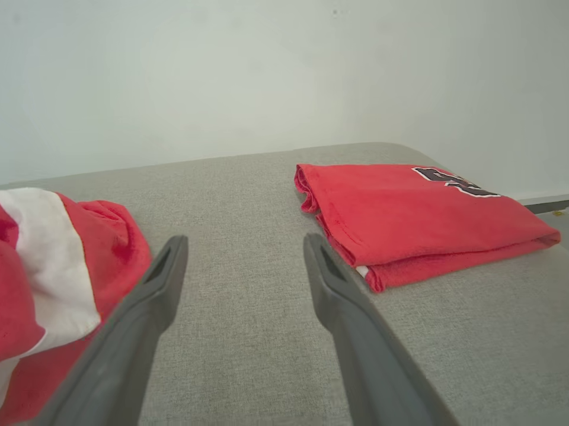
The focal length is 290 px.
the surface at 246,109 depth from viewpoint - 633mm
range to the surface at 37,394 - 156mm
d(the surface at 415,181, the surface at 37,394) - 379mm
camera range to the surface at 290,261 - 265mm
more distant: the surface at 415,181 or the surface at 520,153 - the surface at 520,153
